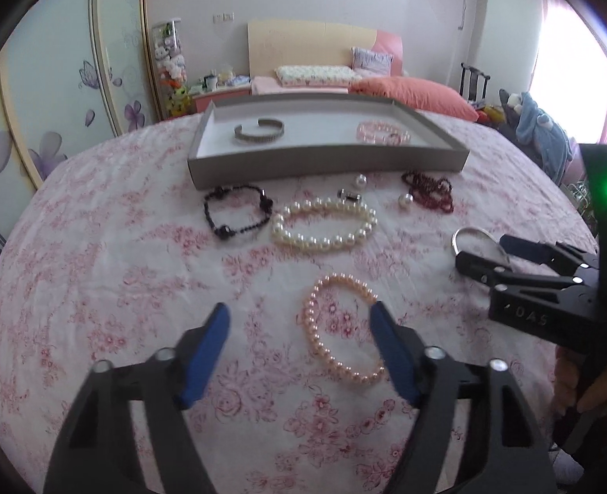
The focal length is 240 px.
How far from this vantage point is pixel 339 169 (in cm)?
22.6

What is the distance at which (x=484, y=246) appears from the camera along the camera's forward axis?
0.180 metres

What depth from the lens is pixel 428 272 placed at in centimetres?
16.0

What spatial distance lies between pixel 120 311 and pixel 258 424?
0.118 metres

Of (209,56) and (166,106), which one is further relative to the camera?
(166,106)

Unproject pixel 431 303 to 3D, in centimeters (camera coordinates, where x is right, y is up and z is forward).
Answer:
(8.7, -3.9, 14.3)

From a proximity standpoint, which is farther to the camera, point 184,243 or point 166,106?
point 166,106

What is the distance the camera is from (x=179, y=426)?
4.1 centimetres

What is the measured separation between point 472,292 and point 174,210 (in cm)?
26.0

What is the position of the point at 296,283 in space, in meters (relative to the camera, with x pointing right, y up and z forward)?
(-0.005, -0.023, 0.152)

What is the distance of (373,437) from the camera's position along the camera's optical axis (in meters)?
0.092

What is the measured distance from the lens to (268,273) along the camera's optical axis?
156 mm

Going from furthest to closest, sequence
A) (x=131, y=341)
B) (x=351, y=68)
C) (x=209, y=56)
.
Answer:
(x=351, y=68) > (x=209, y=56) > (x=131, y=341)

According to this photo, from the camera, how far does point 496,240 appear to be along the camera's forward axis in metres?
0.185

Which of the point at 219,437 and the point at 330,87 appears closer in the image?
the point at 219,437

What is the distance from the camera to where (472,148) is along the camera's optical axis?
33.2 centimetres

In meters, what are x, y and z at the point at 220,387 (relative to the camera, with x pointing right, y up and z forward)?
(-0.044, -0.075, 0.108)

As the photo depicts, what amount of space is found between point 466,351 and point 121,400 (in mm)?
183

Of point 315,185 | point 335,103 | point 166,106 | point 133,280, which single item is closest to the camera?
point 133,280

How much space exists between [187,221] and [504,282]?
0.781ft

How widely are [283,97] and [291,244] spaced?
291mm

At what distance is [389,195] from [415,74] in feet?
9.177

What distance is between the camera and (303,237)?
0.170 meters
